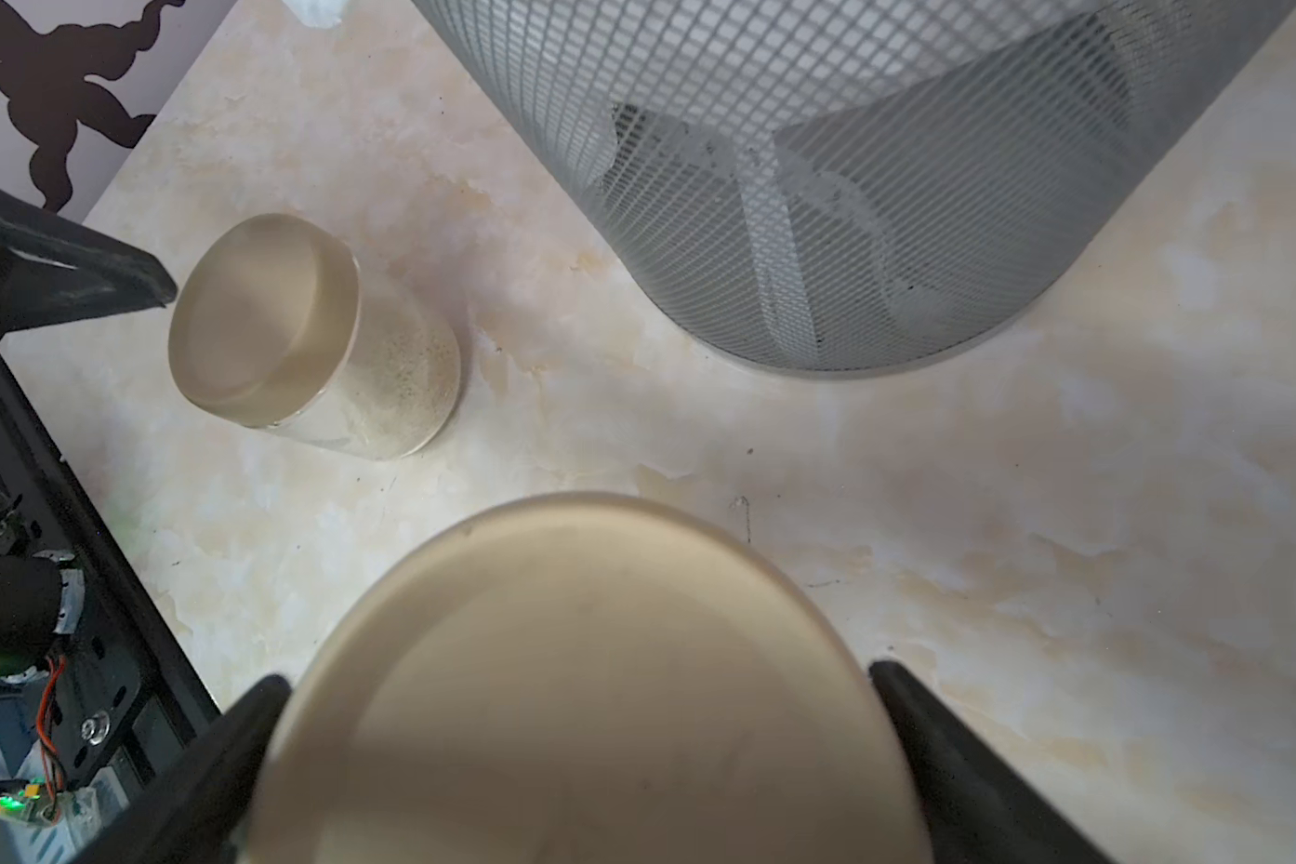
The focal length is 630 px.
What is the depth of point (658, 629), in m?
0.086
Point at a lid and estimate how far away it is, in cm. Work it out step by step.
Pixel: (585, 734)
Edges: (284, 712), (884, 712)
Apparent size = 884 − 284 = 600 px
Actual size ≈ 7.9 cm
Distance = focal length × actual size / apparent size = 630 × 7.9 / 600 = 8.3 cm
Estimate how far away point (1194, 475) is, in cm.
21.6
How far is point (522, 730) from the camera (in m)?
0.083
